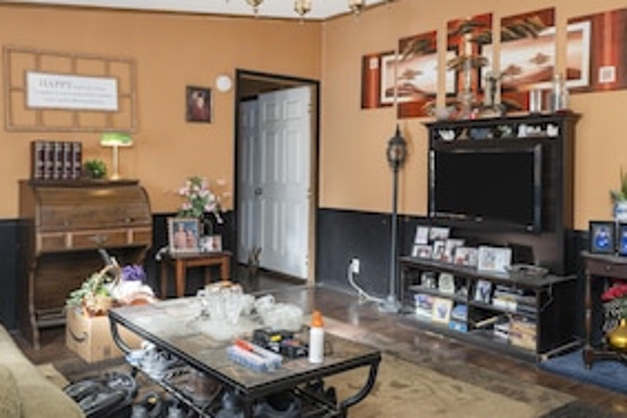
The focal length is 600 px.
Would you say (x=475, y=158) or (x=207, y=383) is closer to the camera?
(x=207, y=383)

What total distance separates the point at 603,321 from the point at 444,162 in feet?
4.93

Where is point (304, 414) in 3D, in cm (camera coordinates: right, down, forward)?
(-4, 80, 240)

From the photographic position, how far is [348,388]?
3222 mm

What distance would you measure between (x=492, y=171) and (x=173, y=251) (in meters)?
2.51

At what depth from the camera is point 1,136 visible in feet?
14.3

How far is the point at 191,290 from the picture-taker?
5.09 metres

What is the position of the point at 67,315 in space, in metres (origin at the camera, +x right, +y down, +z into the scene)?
(-1.67, 0.71, 4.10)

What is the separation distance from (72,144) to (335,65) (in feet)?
8.21

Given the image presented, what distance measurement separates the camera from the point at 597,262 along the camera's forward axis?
3550 mm

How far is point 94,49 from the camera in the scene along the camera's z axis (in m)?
4.64

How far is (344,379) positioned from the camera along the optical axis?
3346 millimetres

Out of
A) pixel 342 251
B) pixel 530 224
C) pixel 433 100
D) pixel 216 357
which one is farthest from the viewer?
pixel 342 251

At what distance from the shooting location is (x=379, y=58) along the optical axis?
5.18m

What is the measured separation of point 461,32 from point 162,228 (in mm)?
2896

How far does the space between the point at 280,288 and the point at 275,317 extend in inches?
123

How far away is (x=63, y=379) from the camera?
339cm

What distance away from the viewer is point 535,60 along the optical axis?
4.06m

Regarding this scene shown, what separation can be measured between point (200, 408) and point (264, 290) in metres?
3.21

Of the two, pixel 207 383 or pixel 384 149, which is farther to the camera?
pixel 384 149

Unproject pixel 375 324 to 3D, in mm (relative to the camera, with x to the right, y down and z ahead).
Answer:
(465, 849, 4564)

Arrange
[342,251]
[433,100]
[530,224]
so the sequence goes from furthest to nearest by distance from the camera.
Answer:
[342,251]
[433,100]
[530,224]

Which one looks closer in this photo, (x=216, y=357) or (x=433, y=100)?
(x=216, y=357)
